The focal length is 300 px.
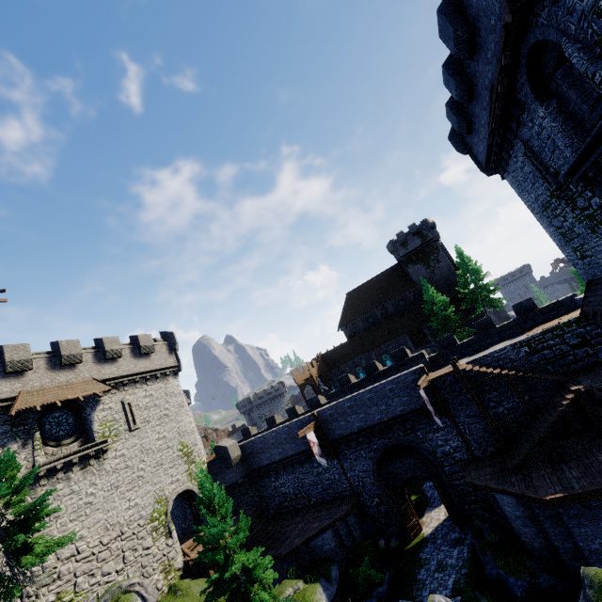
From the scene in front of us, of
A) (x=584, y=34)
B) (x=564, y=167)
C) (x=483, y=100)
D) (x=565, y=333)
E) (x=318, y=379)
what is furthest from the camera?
(x=318, y=379)

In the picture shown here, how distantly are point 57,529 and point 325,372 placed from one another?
37.5 m

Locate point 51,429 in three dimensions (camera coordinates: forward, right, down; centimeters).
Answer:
(2038, -1690, 869)

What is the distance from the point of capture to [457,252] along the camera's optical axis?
41.6 m

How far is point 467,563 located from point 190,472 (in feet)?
67.8

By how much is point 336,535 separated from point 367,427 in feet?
25.1

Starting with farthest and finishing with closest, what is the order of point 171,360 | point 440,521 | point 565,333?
point 171,360
point 440,521
point 565,333

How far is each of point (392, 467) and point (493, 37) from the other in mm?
26266

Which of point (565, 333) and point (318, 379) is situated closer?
point (565, 333)

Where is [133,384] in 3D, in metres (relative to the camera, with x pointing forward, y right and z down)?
(25.47, -14.21, 7.04)

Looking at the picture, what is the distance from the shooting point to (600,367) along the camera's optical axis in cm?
1709

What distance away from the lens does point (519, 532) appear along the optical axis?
52.1 ft

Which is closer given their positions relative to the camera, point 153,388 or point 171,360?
point 153,388

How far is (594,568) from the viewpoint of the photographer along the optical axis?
35.4 ft

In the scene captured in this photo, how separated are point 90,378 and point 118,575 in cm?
1265

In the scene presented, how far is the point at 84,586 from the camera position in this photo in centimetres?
1684

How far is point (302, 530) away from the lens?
2256 centimetres

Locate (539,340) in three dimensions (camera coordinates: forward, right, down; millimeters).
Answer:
(19094, 15126, 2476)

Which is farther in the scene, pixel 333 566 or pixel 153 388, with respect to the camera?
pixel 153 388

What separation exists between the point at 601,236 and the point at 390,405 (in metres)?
16.0

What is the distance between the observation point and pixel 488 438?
66.4 ft

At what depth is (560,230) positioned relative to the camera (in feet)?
50.1

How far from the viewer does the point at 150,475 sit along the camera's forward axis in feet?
75.4
